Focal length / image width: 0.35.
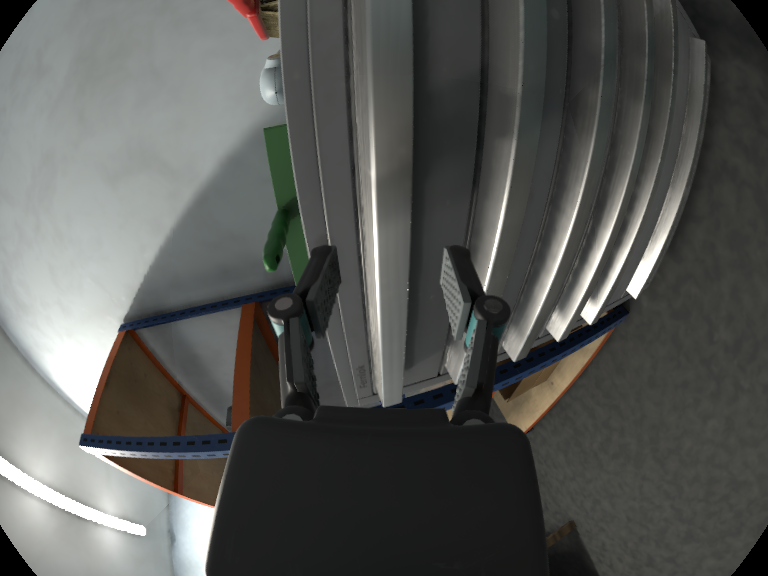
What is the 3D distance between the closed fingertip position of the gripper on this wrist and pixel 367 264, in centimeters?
6.9

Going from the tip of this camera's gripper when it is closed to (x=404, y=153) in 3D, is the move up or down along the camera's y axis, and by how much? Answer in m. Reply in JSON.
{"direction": "up", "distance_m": 0.067}

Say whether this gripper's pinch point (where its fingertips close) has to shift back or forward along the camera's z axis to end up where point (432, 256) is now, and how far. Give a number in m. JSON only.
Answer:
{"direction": "forward", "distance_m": 0.091}

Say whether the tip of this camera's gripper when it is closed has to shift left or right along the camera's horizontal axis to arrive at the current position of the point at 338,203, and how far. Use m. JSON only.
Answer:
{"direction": "left", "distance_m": 0.034}

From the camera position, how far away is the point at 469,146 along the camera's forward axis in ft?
0.569

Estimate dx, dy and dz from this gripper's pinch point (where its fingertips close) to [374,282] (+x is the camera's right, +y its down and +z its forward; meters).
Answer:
(-0.010, 0.002, 0.053)

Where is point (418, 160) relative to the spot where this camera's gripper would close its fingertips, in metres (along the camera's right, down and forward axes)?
(0.021, -0.082, 0.035)

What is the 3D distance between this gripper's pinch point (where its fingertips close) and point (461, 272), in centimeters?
3.7

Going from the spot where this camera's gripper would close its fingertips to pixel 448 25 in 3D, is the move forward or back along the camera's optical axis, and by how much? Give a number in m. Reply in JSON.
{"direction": "back", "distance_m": 0.023}

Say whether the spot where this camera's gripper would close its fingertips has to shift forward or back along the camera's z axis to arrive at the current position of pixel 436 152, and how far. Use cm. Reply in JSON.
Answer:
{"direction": "forward", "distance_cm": 3.4}

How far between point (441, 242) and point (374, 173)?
10.2cm

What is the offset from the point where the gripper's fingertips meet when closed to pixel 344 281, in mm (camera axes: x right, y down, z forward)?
(-35, 0, 80)

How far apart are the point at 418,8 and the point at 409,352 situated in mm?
316

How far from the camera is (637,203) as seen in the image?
249 mm

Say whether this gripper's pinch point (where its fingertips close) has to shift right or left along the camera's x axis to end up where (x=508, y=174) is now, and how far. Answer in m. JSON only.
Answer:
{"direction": "right", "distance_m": 0.081}

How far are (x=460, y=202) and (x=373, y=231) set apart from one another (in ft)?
0.280

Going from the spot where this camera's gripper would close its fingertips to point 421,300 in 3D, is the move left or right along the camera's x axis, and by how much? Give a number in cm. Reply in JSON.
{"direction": "right", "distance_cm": 3.3}

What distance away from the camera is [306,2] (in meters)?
0.087

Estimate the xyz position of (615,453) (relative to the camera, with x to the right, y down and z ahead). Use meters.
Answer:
(0.882, 0.630, 0.627)

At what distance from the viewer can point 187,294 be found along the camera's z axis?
651 mm
